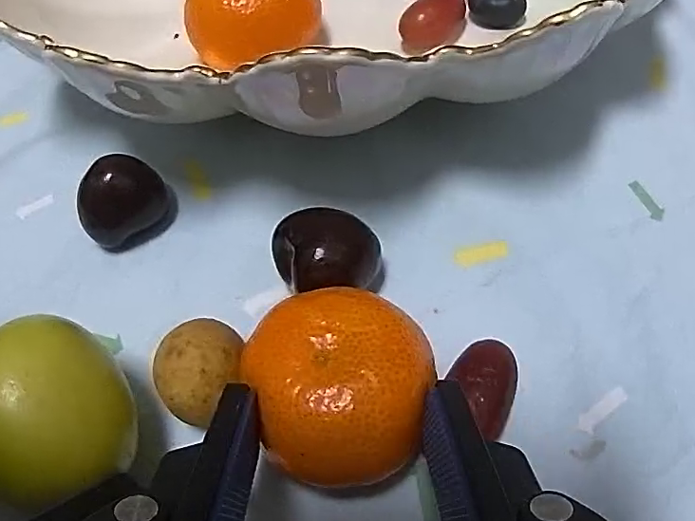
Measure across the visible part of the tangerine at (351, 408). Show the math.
Real size ≈ 4.4 cm
Edges: (311, 291), (377, 481)
Size in pixels = sqrt((377 - 311)^2 + (481 - 291)^2) = 201 px
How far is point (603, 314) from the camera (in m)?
0.148
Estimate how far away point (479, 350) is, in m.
0.139
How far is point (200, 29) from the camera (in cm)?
18.5
